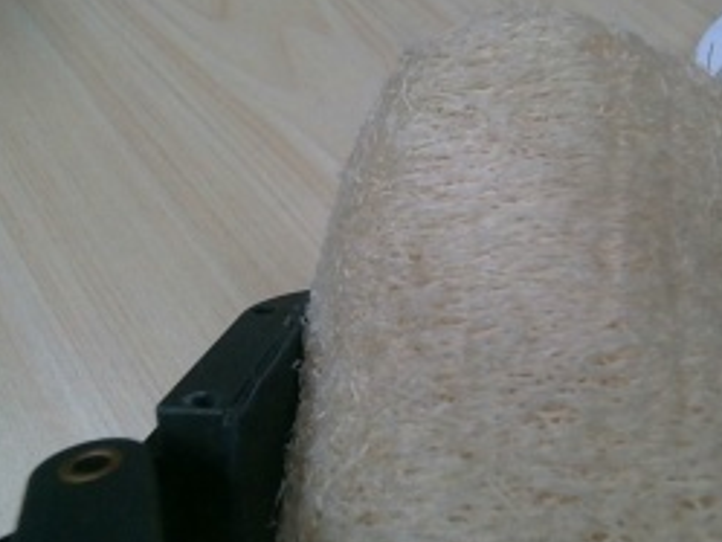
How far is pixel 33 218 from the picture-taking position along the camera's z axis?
193mm

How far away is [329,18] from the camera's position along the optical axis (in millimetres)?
211

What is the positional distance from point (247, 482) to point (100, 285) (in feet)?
0.410

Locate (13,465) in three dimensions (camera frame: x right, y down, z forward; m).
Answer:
(-0.080, 0.046, 0.159)

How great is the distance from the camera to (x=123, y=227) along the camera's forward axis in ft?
0.608

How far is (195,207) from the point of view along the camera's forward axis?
0.185 m

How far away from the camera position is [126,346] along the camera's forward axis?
16.8 centimetres

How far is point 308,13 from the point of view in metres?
0.214

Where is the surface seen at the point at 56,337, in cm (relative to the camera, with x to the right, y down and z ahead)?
(-7.6, 1.7, 17.3)

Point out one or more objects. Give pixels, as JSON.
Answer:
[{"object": "beige loofah sponge", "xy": [537, 343]}]

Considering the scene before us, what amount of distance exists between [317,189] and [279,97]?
38 mm

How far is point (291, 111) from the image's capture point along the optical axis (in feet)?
0.641

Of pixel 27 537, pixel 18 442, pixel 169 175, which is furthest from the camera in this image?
pixel 169 175

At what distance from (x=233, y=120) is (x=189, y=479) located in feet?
0.481

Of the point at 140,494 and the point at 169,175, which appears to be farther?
the point at 169,175

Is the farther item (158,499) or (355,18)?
(355,18)

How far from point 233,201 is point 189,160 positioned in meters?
0.021

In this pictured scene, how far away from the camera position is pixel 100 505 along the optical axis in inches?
2.42
